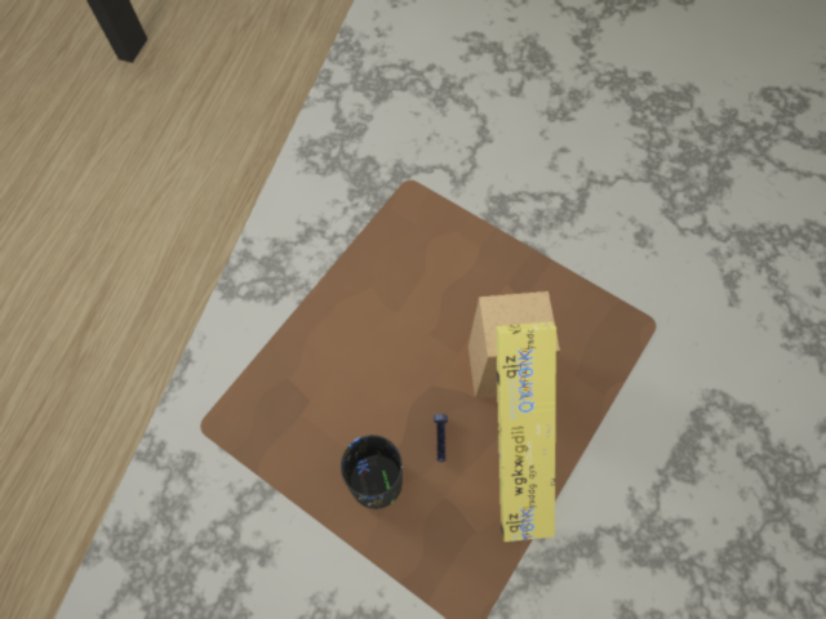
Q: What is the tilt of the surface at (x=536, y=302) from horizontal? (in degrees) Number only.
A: 0
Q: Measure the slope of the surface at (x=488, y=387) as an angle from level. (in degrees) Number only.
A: 90
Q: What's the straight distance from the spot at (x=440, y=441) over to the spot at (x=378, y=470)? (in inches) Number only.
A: 2.3
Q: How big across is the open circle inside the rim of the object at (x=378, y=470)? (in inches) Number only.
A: 1.7
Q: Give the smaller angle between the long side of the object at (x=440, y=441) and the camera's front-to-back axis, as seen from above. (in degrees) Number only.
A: 0
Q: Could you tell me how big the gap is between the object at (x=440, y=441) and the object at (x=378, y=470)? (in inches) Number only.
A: 1.2
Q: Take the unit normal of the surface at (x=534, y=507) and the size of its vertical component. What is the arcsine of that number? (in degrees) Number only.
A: 47
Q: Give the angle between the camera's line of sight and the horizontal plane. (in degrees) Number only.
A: 66
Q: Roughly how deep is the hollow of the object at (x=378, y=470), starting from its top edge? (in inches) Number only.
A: 2.7
